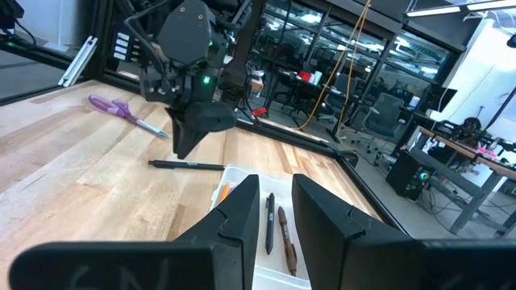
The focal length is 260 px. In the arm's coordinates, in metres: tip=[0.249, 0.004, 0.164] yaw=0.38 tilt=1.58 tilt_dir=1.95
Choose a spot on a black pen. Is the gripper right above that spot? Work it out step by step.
Black pen: pixel (269, 202)
Where the gripper would land: below the picture
Offset right in the picture ≈ 0.070 m
Offset up in the picture ≈ 0.288 m
Picture right, in the arm's axes = (cos(yaw), sin(yaw)) = (cos(0.38), sin(0.38)) = (0.929, 0.371)
Picture up, in the arm's axes = (-sin(yaw), cos(yaw)) = (-0.371, 0.929)
Move = offset right * picture right + offset up * picture up = 0.070 * (0.929, 0.371) + 0.288 * (-0.371, 0.929) = (-0.042, 0.294) m
Target = tip + move = (0.249, 0.004) + (-0.042, 0.294) = (0.207, 0.298) m
Length of the move = sqrt((-0.042)^2 + 0.294^2) = 0.297 m
Lined up (within 0.02 m)? 0.297 >= 0.02, so no
